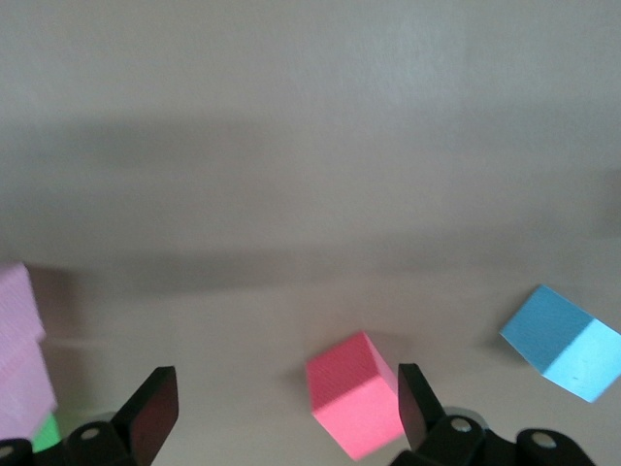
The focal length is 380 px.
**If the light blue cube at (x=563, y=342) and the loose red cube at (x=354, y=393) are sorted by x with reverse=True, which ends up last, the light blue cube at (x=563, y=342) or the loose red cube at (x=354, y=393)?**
the loose red cube

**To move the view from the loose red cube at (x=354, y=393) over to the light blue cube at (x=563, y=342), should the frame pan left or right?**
right

